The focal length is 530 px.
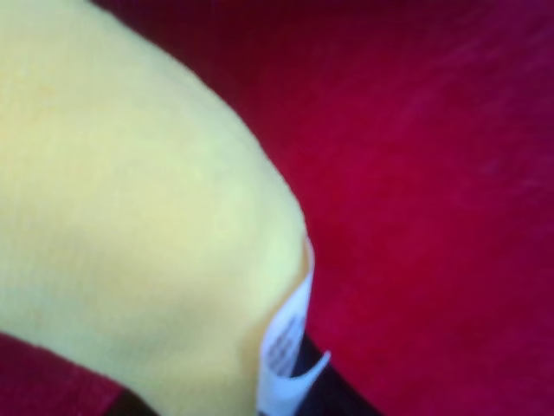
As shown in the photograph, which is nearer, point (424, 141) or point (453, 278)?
point (424, 141)

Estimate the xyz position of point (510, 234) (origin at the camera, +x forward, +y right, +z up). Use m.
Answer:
(0.175, 0.074, -0.005)

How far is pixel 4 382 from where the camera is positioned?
0.178 meters

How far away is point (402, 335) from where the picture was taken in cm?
18.8

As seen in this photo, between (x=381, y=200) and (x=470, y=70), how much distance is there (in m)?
0.044

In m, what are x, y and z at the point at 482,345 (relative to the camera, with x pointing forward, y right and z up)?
(0.194, 0.073, -0.046)

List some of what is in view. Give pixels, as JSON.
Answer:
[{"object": "banana", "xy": [130, 217]}]

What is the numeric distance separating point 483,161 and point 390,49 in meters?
0.046

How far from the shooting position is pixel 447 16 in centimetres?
14.1

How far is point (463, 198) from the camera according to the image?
6.57 inches

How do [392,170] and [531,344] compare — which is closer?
[392,170]

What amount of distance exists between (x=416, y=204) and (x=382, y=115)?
32 mm

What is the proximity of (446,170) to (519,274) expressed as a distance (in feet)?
0.164

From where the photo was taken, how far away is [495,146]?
160 mm

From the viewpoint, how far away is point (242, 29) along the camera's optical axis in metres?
0.137

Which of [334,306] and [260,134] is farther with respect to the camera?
[334,306]

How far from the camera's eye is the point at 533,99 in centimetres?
15.5

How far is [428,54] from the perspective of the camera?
14.5 centimetres
